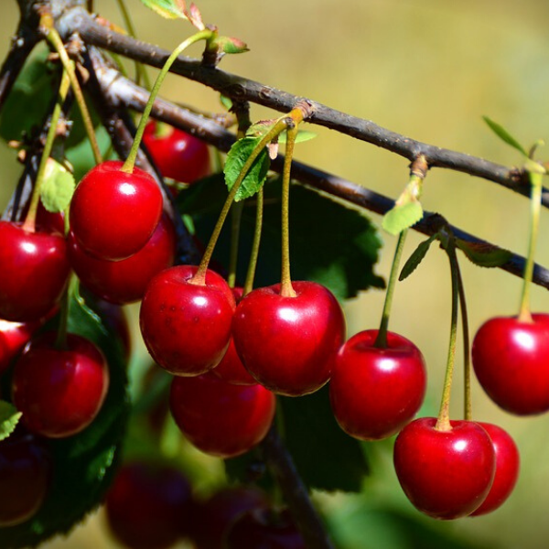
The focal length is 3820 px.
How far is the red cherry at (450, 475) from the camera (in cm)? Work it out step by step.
Endpoints: (436, 419), (436, 518)
Real size ≈ 2.0 cm
Size in pixels = 518 − 419 = 99 px
Distance = focal length × real size ÷ size in pixels = 3820 × 2.0 ÷ 99 = 77.2 cm
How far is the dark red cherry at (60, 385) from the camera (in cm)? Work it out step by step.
Endpoints: (54, 333), (54, 438)
Real size ≈ 2.2 cm
Size in pixels = 438 − 333 = 105 px
Distance = focal length × real size ÷ size in pixels = 3820 × 2.2 ÷ 105 = 80.0 cm
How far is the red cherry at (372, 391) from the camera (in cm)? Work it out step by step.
Endpoints: (375, 329), (375, 440)
Real size ≈ 2.2 cm
Size in pixels = 440 − 329 = 111 px
Distance = focal length × real size ÷ size in pixels = 3820 × 2.2 ÷ 111 = 75.7 cm
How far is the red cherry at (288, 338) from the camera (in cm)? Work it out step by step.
Endpoints: (292, 281), (292, 396)
Real size ≈ 2.3 cm
Size in pixels = 396 − 281 = 115 px
Distance = focal length × real size ÷ size in pixels = 3820 × 2.3 ÷ 115 = 76.4 cm
